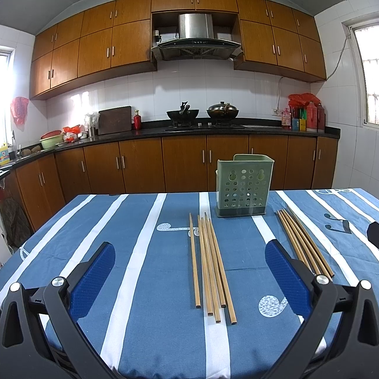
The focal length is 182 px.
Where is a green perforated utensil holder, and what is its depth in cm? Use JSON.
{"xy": [242, 187], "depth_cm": 41.5}
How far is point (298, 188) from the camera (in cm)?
171.1
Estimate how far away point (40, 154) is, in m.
1.228
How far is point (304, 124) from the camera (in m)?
1.758
